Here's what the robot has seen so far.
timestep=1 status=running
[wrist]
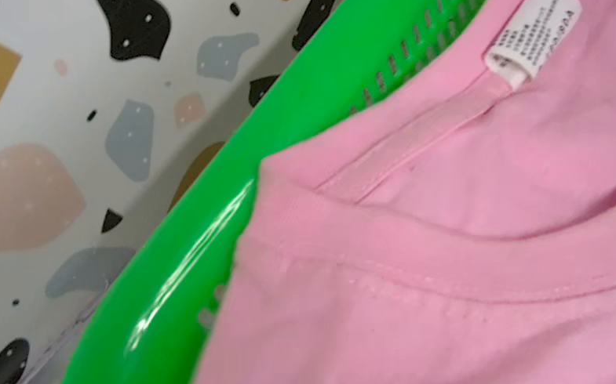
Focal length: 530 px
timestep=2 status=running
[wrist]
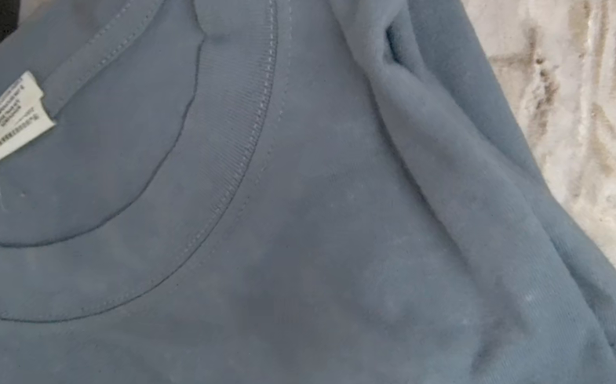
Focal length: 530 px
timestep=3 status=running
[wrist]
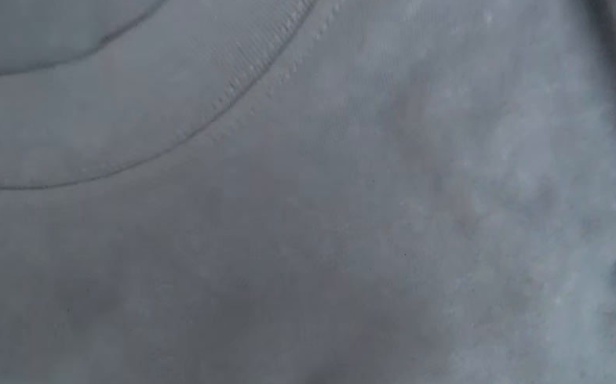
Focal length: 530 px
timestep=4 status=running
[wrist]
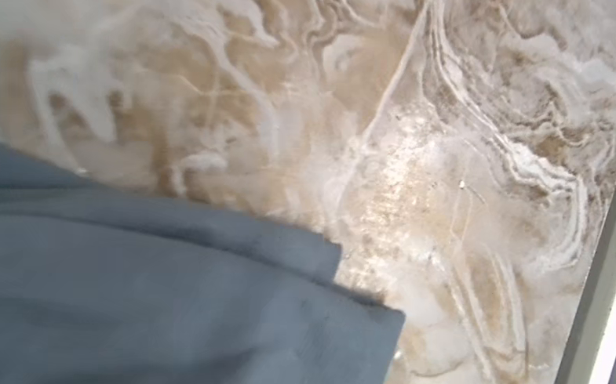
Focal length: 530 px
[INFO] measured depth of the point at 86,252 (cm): 14.8
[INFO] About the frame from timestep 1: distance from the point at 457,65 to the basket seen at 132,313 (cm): 10.9
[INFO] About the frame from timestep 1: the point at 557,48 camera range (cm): 15.3
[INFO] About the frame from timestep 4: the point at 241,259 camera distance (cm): 16.4
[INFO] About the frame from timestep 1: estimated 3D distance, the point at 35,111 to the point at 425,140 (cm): 16.4
